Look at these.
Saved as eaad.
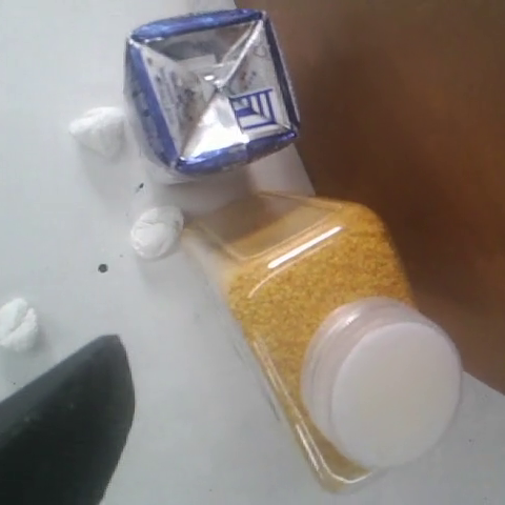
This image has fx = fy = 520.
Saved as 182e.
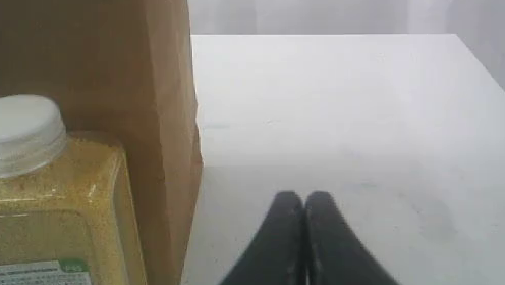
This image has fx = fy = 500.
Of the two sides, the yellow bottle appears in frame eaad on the right.
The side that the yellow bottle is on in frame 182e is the left.
